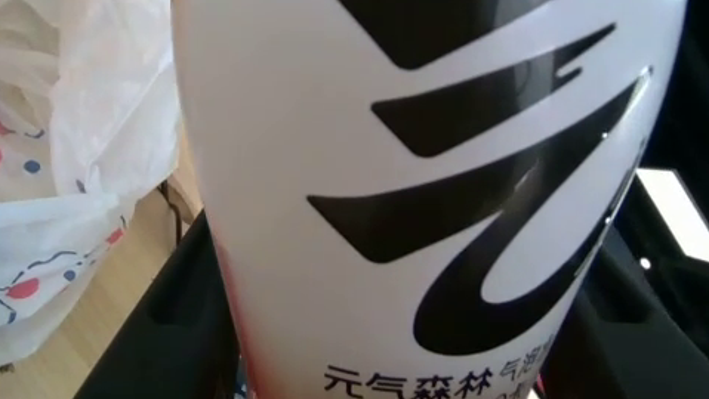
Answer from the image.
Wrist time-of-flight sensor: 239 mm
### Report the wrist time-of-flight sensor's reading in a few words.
239 mm

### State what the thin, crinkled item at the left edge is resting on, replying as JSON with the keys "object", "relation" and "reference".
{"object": "white plastic bag", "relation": "on", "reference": "light wooden surface"}

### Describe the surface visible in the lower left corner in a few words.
A light, wood-look surface

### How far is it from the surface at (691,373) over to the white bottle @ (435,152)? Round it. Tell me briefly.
I'd say 5 cm.

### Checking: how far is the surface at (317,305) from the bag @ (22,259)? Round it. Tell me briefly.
~15 cm

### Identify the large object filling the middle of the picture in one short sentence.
It is a white drink container with a big black Chinese character on it.

